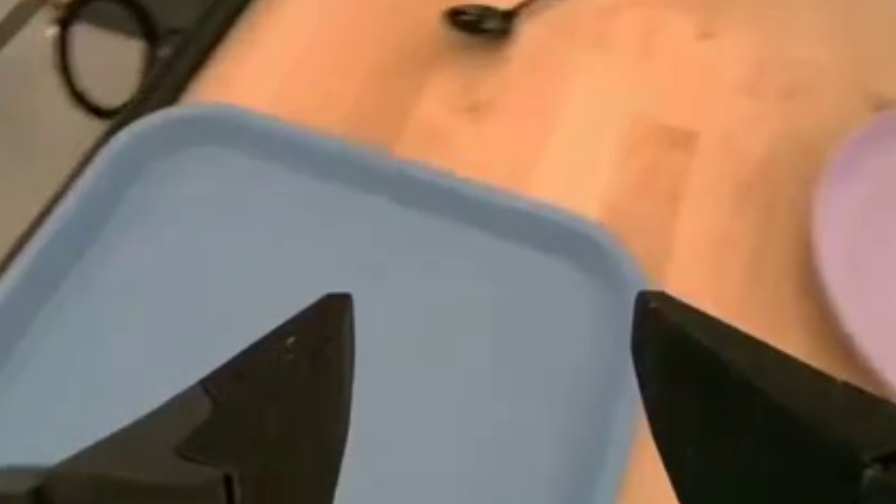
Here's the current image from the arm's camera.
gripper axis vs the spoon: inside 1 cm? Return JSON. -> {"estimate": false}
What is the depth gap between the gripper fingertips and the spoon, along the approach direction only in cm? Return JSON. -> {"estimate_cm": 44.0}
